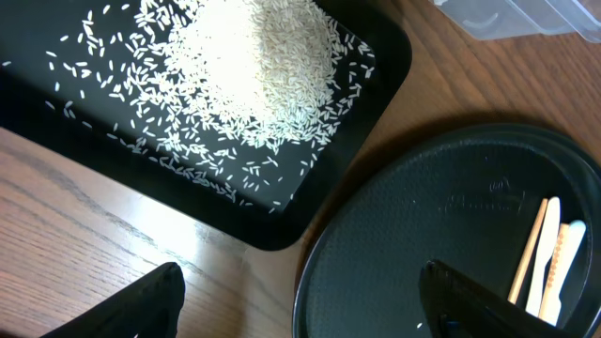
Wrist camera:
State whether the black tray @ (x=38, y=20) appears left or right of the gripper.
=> Going by the photo, left.
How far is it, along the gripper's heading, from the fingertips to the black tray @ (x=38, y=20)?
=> Roughly 15.3 centimeters ahead of the tips.
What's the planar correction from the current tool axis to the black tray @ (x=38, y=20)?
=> It's 17.5 centimeters to the left and 7.3 centimeters up in the gripper's frame.
